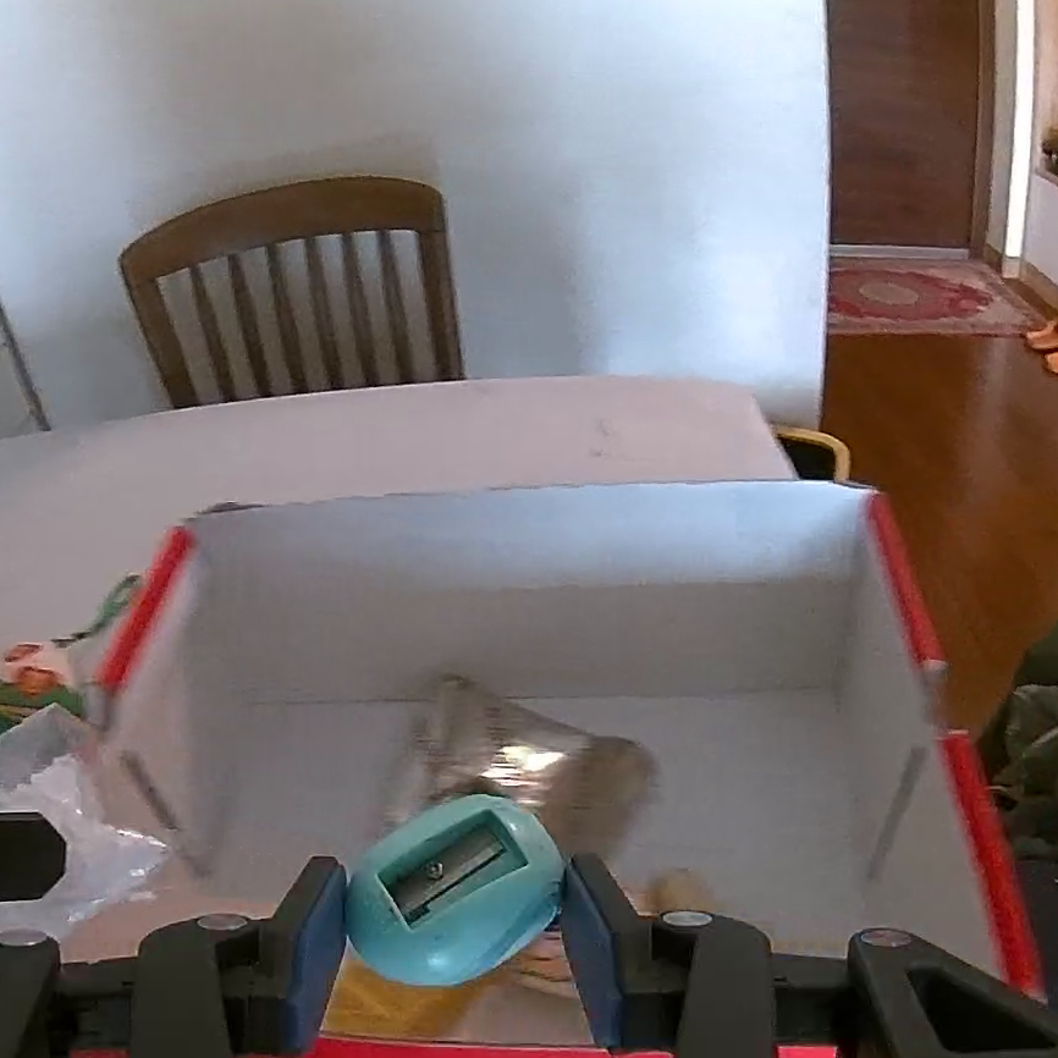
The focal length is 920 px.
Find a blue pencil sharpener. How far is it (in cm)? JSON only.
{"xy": [457, 898], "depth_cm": 13.6}
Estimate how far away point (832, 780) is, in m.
0.354
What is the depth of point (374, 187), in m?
1.058
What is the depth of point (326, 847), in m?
0.370
